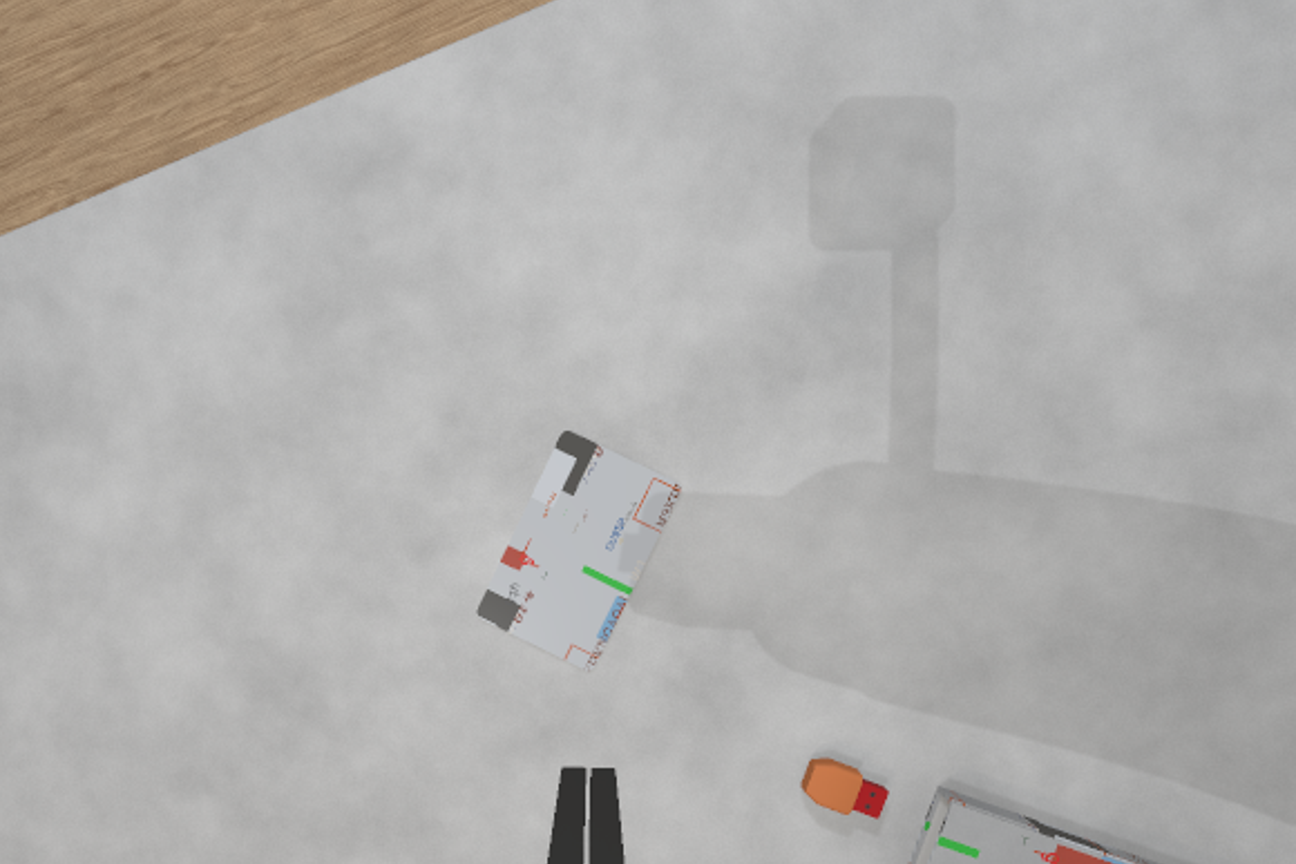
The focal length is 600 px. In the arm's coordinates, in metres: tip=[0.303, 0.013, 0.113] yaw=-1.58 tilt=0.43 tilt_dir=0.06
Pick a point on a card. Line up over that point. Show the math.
Card: pixel (577, 550)
Spot straight below the gripper: (601, 646)
Error right in the image: about -0.010 m
Error up in the image: about 0.040 m
Image right, in the arm's axes = (cos(yaw), sin(yaw)) = (cos(-1.58), sin(-1.58)) = (-0.009, -1.000)
Image up, in the arm's axes = (-sin(yaw), cos(yaw)) = (1.000, -0.009)
Move = error right * image right + error up * image up = -0.010 * (-0.009, -1.000) + 0.040 * (1.000, -0.009) = (0.040, 0.010) m
Target = tip + move = (0.303, 0.013) + (0.040, 0.010) = (0.343, 0.023) m
Distance to move = sqrt(0.040^2 + 0.010^2) = 0.041 m
Lined up before the move (within 0.02 m)? 0.041 >= 0.02, so no
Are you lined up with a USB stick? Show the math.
USB stick: pixel (843, 789)
Spot straight below the gripper: (601, 646)
Error right in the image: about 0.096 m
Error up in the image: about -0.050 m
Image right, in the arm's axes = (cos(yaw), sin(yaw)) = (cos(-1.58), sin(-1.58)) = (-0.009, -1.000)
Image up, in the arm's axes = (-sin(yaw), cos(yaw)) = (1.000, -0.009)
Move = error right * image right + error up * image up = 0.096 * (-0.009, -1.000) + (-0.050) * (1.000, -0.009) = (-0.051, -0.096) m
Target = tip + move = (0.303, 0.013) + (-0.051, -0.096) = (0.252, -0.083) m
Distance to move = sqrt((-0.051)^2 + (-0.096)^2) = 0.109 m
Lined up (within 0.02 m)? 0.109 >= 0.02, so no
